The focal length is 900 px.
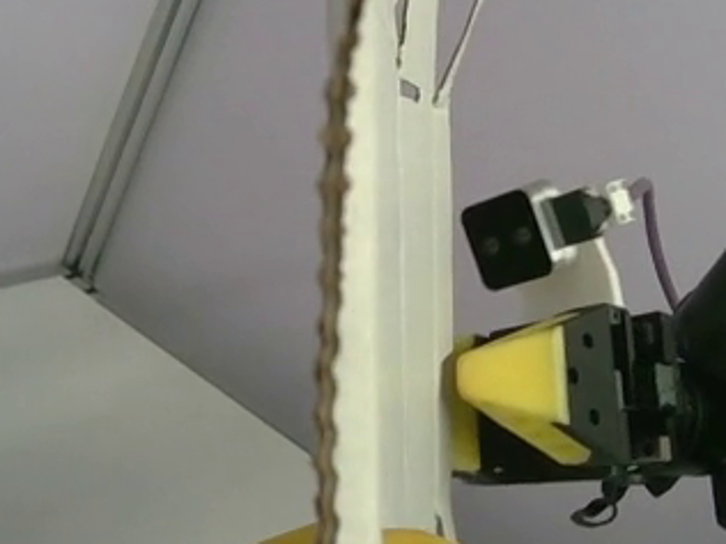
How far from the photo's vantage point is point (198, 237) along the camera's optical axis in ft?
2.97

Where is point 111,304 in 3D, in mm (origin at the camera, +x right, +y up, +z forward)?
(-268, -34, 961)

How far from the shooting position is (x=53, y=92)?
0.78 meters

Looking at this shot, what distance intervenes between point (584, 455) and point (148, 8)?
2.128 ft

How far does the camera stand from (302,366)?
889mm

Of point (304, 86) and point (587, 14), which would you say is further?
point (304, 86)

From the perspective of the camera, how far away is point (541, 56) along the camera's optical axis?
2.402ft

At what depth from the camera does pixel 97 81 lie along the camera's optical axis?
82.8cm

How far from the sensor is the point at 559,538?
863 millimetres

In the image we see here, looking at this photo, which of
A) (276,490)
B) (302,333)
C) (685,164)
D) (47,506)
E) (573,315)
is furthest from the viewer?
(302,333)

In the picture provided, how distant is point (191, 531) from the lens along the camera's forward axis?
26.97 inches

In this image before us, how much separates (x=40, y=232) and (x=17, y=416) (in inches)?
9.49

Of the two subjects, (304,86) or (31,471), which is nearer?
(31,471)

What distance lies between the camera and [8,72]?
0.72 meters

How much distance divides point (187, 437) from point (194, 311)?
0.17 m

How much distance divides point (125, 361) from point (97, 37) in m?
0.30

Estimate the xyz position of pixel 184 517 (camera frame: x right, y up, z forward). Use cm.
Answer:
(-13.6, -18.7, 69.4)
